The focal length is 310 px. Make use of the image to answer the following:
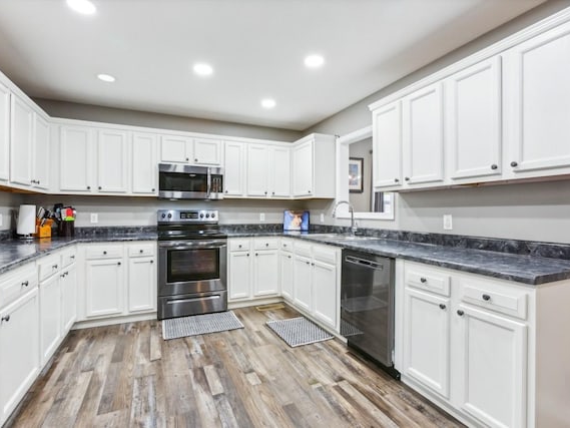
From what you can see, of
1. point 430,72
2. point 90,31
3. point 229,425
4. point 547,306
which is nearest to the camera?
point 547,306

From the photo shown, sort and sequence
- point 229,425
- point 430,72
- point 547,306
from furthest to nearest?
1. point 430,72
2. point 229,425
3. point 547,306

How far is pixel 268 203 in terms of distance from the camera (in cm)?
473

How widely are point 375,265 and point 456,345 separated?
0.76 meters

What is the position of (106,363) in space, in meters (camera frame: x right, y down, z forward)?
(-1.44, 1.20, 2.47)

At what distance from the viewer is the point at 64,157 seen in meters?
3.41

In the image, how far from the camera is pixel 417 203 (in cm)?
283

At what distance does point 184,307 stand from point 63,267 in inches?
51.4

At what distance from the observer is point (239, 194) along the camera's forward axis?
4.23 meters

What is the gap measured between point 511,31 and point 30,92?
4573 millimetres

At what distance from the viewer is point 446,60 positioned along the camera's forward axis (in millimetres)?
2604

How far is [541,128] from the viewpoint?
168 cm

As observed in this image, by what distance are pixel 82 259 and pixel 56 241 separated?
0.31 m

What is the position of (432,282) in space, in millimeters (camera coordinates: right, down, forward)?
(915, 424, 1903)

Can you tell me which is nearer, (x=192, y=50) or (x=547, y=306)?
(x=547, y=306)

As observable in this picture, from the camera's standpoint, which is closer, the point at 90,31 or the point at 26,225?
the point at 90,31

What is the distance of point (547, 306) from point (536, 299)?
100mm

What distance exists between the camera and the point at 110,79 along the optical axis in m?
3.07

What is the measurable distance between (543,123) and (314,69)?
186 centimetres

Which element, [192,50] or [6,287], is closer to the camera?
[6,287]

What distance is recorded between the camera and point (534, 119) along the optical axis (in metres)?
1.71

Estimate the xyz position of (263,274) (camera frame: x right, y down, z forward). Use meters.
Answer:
(-0.27, 0.78, 3.97)

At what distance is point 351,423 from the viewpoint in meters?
1.78
